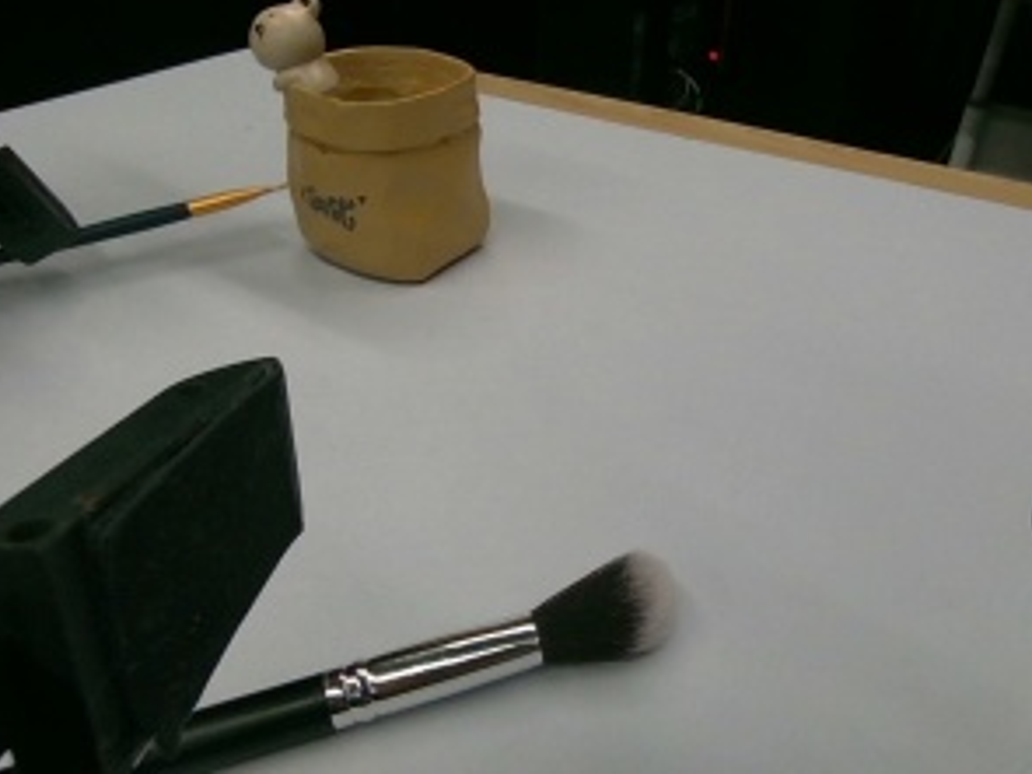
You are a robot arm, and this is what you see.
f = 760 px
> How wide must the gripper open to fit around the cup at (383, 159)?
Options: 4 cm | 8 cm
8 cm
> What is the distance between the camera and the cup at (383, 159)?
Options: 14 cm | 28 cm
28 cm
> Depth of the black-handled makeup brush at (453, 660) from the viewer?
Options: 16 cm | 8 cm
16 cm
